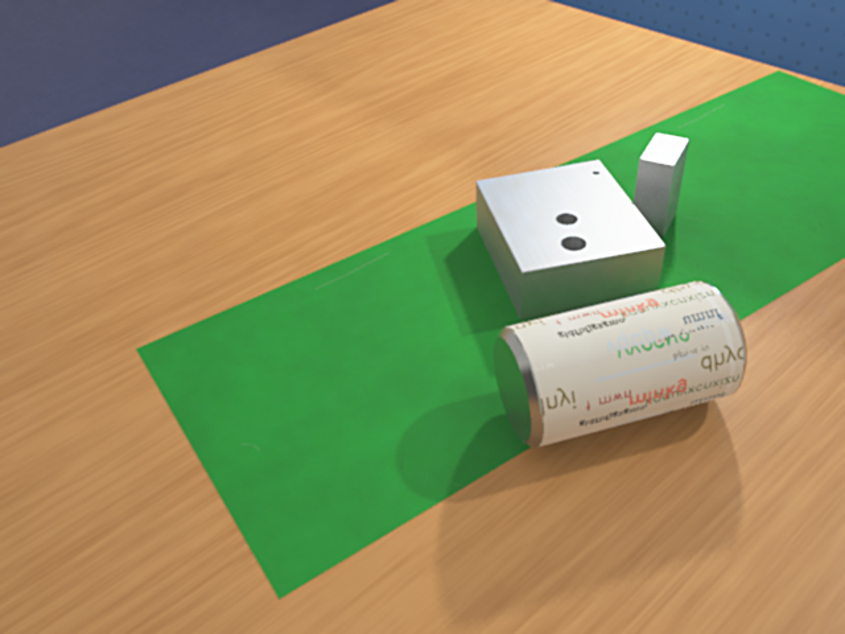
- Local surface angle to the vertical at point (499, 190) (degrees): 90
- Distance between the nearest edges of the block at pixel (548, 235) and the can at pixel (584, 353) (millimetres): 46
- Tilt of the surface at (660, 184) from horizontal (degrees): 90
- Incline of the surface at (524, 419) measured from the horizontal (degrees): 90
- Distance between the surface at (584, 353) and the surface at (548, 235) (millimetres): 136
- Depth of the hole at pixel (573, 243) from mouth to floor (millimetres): 11
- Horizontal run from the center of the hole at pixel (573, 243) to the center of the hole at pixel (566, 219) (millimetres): 28
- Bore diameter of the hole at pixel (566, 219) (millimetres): 15
